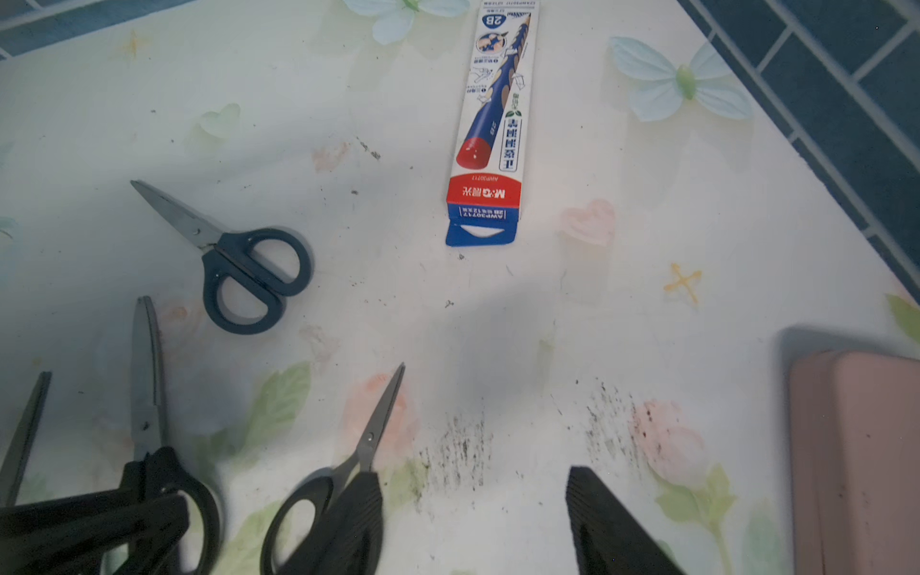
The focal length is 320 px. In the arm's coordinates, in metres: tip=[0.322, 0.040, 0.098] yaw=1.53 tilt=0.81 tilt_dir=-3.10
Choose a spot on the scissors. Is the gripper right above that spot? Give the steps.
Scissors: at (228, 260)
Spot straight below the gripper: (476, 450)
Gap right in the picture ≈ -0.164 m
Gap up in the picture ≈ 0.105 m
Picture right, in the arm's axes = (cos(yaw), sin(yaw)) = (cos(1.53), sin(1.53)) = (0.041, 0.999)
Picture up, in the arm's axes = (-sin(yaw), cos(yaw)) = (-0.999, 0.041)
Move = gap right × picture right + gap up × picture up = -0.164 × (0.041, 0.999) + 0.105 × (-0.999, 0.041) = (-0.112, -0.160) m
New position = tip + move = (0.322, 0.040) + (-0.112, -0.160) = (0.210, -0.120) m
Distance to move = √((-0.112)² + (-0.160)²) = 0.195 m
Lined up (within 0.02 m)? 0.195 ≥ 0.02, so no
